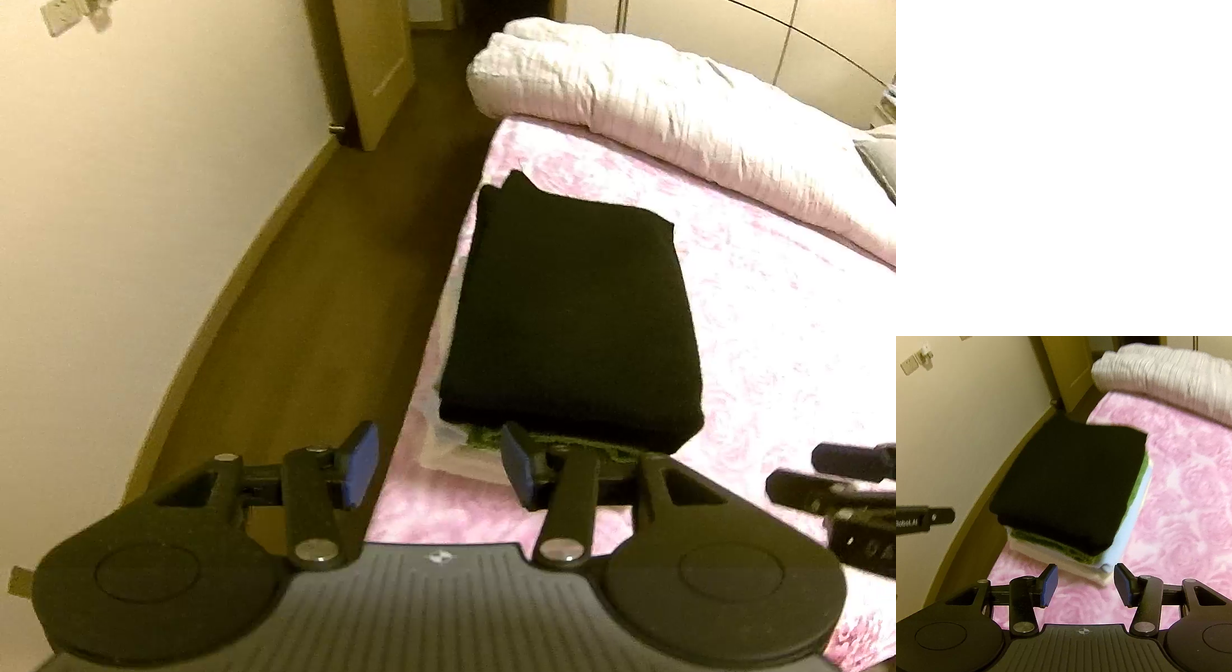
the folded green garment @ column 1056, row 543 observed depth - 318 mm
depth at the pink rose-patterned bedspread @ column 1221, row 521 - 357 mm
more distant: the point at column 1079, row 586 or the point at column 1231, row 383 - The point at column 1231, row 383
